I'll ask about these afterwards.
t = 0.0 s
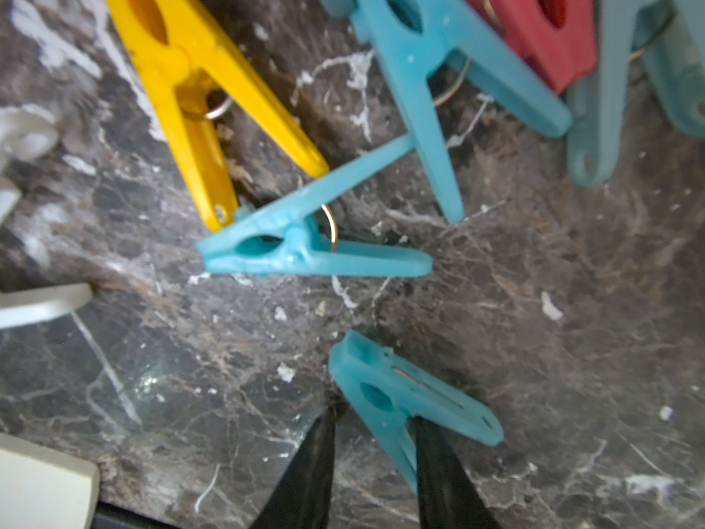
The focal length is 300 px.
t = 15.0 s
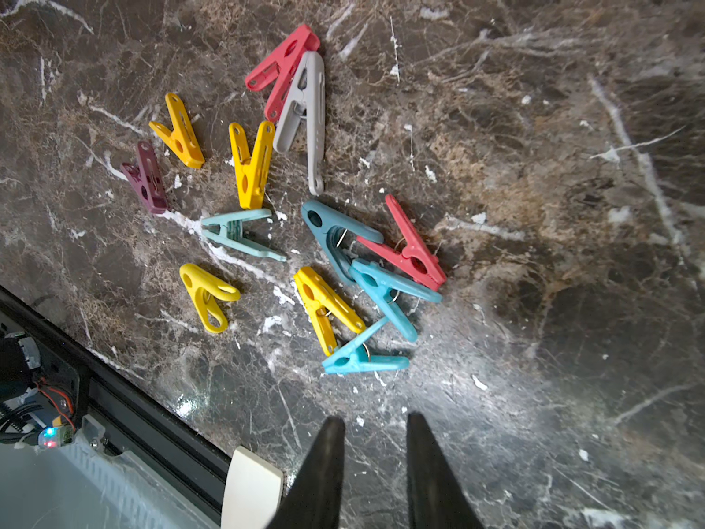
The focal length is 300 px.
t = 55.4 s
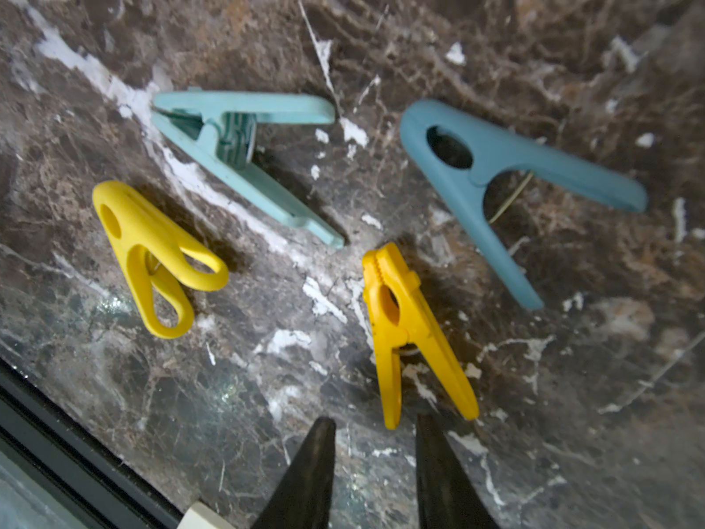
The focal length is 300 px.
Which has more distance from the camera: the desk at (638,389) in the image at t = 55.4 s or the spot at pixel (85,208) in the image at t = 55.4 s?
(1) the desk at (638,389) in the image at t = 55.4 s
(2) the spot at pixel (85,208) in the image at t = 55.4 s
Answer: 2
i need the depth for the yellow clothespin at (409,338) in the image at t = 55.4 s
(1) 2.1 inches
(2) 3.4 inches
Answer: 2
